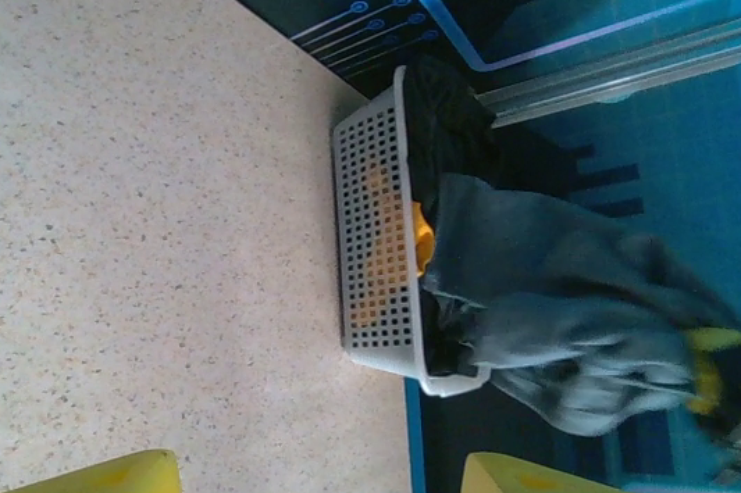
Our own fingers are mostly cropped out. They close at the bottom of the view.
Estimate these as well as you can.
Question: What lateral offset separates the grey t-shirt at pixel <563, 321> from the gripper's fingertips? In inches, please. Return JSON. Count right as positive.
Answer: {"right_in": 8.1}

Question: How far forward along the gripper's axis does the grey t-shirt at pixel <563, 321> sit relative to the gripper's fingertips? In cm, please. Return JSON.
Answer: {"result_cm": 32.8}

